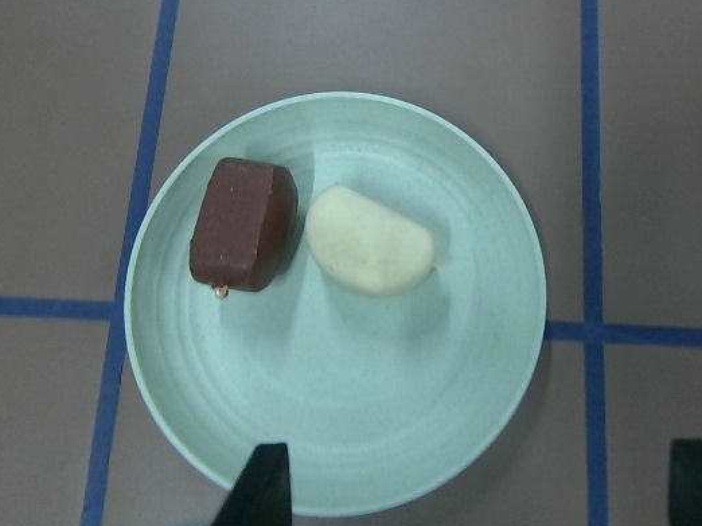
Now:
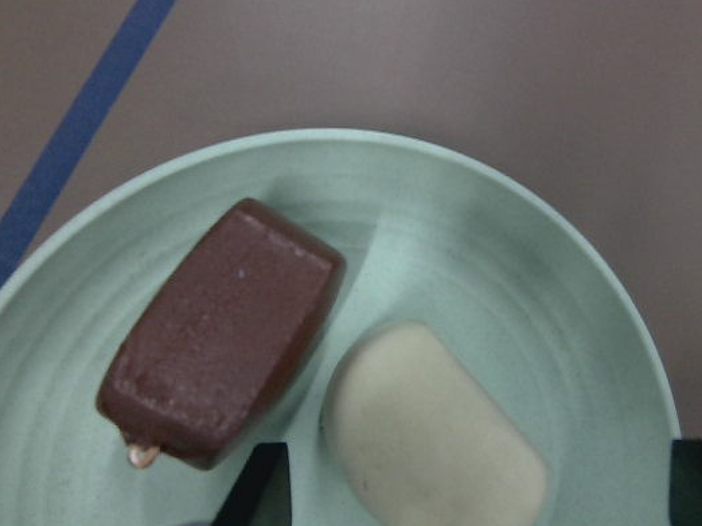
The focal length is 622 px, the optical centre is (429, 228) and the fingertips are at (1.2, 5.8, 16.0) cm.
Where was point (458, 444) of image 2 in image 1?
[372, 232]
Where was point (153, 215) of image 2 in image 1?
[193, 188]
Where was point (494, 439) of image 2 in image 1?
[391, 223]
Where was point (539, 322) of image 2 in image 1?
[427, 168]
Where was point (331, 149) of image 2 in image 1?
[264, 119]
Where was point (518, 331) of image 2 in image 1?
[418, 178]
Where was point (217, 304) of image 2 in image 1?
[226, 209]
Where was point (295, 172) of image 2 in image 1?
[254, 140]
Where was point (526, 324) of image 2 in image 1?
[421, 172]
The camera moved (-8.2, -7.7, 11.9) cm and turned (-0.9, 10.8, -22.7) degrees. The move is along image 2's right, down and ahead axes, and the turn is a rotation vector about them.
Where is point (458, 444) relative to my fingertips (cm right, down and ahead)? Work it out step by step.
Same point in image 1: (372, 232)
Lens distortion: small
With the camera's turn undone = (372, 232) rotated by (0.9, -10.8, 22.7) degrees = (258, 176)
Shift in y = 176 − 444 = -268 px
Pixels from centre = 176 − 228 = -52 px
Depth = (focal length × move down − pixels from centre × move ahead) ÷ shift = (622 × (-7.7) − (-52) × 11.9) ÷ (-268) = (-4789.4 − (-618.8)) ÷ (-268) = -4170.6 ÷ (-268) = 15.6 cm
Right of the camera = (x − centre x) × depth ÷ focal length = (458 − 429) × 15.6 ÷ 622 = 0.7 cm
Down from the camera = (y − centre y) × depth ÷ focal length = (444 − 228) × 15.6 ÷ 622 = 5.4 cm
From the fingertips = (right, down, depth) − fingertips = (0.7, 5.4, 15.6) − (1.2, 5.8, 16.0) = (-0.5, -0.4, -0.4) cm
Is that point where the fingertips would close? yes
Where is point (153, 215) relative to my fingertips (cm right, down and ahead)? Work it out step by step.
Same point in image 1: (193, 188)
Lens distortion: small
With the camera's turn undone = (193, 188) rotated by (0.9, -10.8, 22.7) degrees = (90, 53)
Shift in y = 53 − 215 = -162 px
Pixels from centre = 53 − 228 = -175 px
Depth = (focal length × move down − pixels from centre × move ahead) ÷ shift = (622 × (-7.7) − (-175) × 11.9) ÷ (-162) = (-4789.4 − (-2082.5)) ÷ (-162) = -2706.9 ÷ (-162) = 16.7 cm
Right of the camera = (x − centre x) × depth ÷ focal length = (153 − 429) × 16.7 ÷ 622 = -7.4 cm
Down from the camera = (y − centre y) × depth ÷ focal length = (215 − 228) × 16.7 ÷ 622 = -0.3 cm
From the fingertips = (right, down, depth) − fingertips = (-7.4, -0.3, 16.7) − (1.2, 5.8, 16.0) = (-8.6, -6.1, 0.7) cm
Is that point where the fingertips would close? no
